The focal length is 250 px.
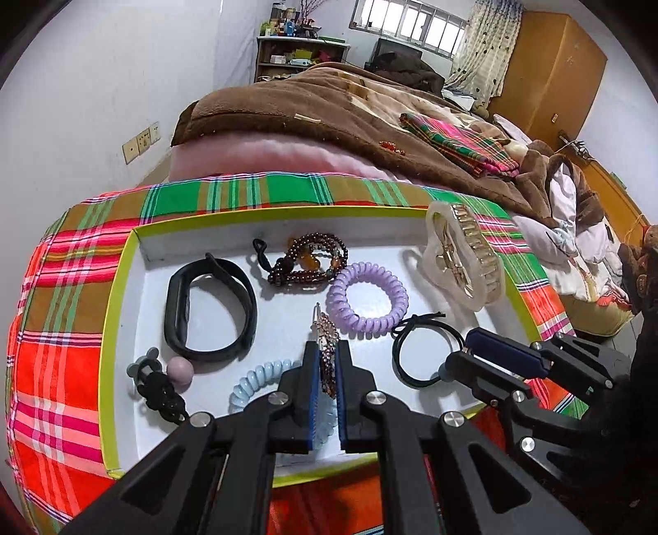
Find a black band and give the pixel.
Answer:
(209, 312)

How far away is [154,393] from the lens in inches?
3.67

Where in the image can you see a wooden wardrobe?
(547, 66)

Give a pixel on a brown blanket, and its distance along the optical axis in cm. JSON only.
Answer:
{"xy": [329, 107], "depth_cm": 38.1}

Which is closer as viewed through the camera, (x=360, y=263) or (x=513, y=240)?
(x=360, y=263)

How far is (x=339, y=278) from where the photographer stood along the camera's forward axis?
6.46 inches

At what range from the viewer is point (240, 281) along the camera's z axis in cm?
14.4

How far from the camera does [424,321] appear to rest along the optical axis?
6.50 inches

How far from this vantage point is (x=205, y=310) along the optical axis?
0.14 meters

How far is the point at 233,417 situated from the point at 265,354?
6.4cm

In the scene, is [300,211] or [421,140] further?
[421,140]

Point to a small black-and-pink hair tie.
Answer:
(161, 378)

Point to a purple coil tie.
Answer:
(365,300)

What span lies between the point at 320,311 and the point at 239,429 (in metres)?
0.10

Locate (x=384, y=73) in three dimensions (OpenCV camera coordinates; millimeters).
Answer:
(489, -1711, 1493)

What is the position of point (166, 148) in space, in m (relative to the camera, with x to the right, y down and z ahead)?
(-0.771, -0.655, 0.923)

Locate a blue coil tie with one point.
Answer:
[255,382]

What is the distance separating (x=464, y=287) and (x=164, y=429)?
0.717 ft

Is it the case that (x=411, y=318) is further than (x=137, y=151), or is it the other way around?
(x=137, y=151)

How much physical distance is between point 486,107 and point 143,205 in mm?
2841

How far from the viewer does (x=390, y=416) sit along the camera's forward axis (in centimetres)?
6.9

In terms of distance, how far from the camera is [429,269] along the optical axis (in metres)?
0.19

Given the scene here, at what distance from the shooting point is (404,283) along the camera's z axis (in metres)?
0.18
